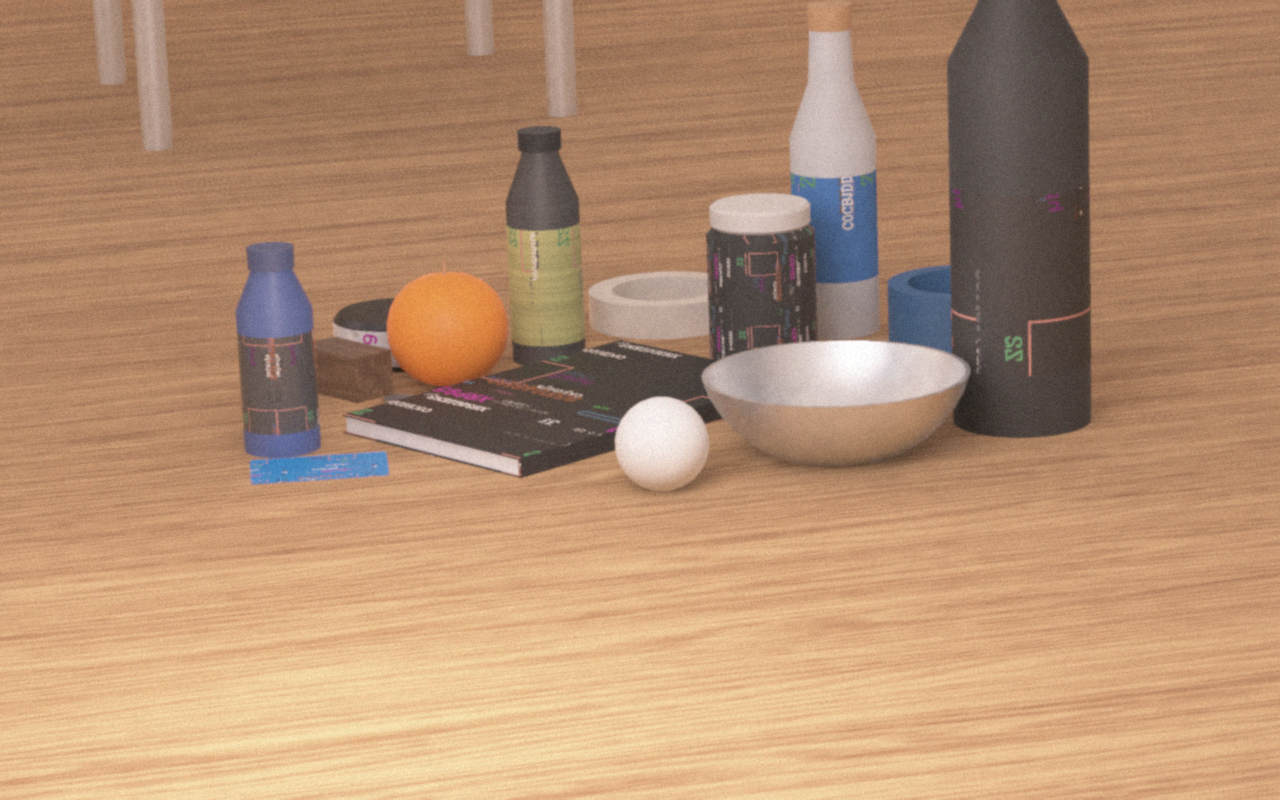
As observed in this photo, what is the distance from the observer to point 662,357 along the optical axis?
99.10 inches

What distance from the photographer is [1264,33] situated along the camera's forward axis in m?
3.77

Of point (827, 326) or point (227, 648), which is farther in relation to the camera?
point (827, 326)

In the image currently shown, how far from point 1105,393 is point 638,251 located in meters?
0.57

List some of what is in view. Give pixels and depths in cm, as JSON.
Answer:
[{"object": "ball", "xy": [662, 444], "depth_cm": 221.6}]

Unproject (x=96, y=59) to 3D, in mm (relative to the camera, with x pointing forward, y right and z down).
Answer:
(3900, -570, -357)

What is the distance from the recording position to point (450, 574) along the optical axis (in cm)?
210.2

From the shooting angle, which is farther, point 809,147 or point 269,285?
point 809,147

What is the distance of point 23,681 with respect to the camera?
6.394 feet

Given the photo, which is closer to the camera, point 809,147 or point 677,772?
point 677,772

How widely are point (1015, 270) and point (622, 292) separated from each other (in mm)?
456

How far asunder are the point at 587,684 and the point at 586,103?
1.68 metres

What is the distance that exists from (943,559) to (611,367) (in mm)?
459

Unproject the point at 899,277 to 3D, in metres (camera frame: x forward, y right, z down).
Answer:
(2.564, 0.179, -0.085)

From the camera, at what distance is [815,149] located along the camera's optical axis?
8.426ft

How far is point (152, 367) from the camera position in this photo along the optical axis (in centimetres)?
259.7

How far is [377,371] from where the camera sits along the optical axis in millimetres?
2486

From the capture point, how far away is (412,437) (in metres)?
2.36
